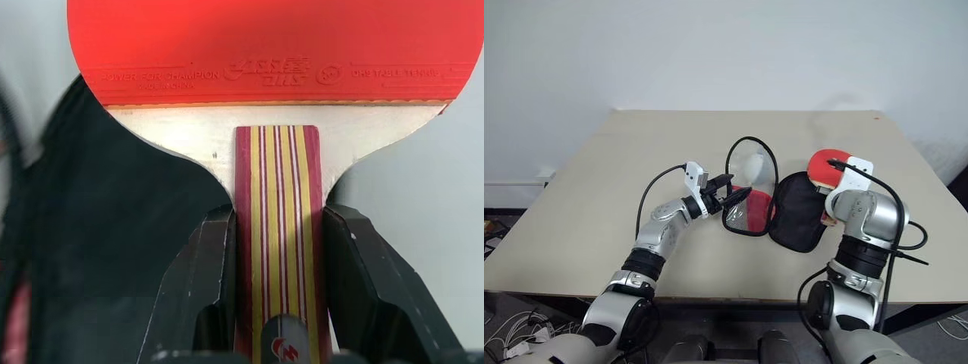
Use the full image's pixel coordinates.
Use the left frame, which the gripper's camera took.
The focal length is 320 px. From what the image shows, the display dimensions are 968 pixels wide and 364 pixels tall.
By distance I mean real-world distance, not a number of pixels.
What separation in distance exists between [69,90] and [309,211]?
18.9cm

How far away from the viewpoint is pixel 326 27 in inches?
3.91

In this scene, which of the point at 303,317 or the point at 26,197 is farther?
the point at 26,197

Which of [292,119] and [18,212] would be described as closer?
[292,119]

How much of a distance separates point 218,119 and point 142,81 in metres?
0.027

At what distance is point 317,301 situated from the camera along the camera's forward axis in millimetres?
80

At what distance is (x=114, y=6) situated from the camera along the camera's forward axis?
98mm

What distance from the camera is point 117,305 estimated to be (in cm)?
16.7

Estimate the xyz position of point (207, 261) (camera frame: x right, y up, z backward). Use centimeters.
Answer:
(-0.7, -1.6, -6.7)

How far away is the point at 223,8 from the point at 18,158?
17.4 centimetres

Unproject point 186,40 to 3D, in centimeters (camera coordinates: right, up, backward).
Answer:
(-1.7, 4.4, -10.0)

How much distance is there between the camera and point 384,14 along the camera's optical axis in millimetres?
99

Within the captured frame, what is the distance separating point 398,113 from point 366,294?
6.3 centimetres

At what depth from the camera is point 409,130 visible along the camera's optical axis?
100mm

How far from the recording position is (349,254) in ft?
0.227

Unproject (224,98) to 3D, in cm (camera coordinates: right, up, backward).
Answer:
(-0.6, 2.6, -10.1)

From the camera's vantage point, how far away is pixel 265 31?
99 millimetres

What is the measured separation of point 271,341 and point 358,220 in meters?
0.035

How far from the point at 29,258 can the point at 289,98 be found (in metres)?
0.172

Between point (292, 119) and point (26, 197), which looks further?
point (26, 197)

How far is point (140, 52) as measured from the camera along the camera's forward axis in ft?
0.329
